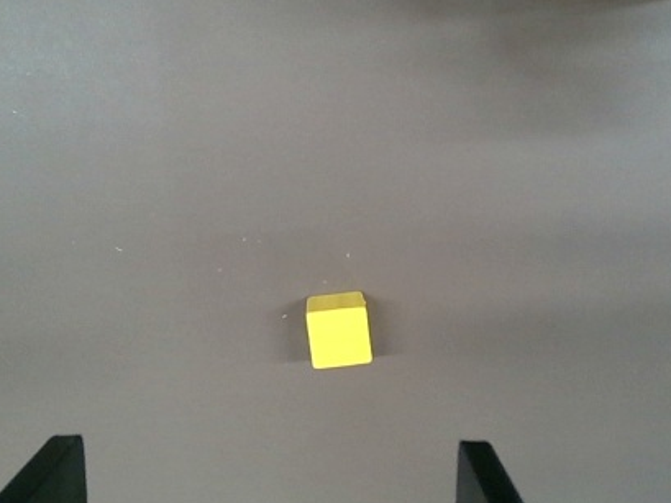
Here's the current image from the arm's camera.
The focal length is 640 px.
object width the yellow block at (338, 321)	1.9 inches.
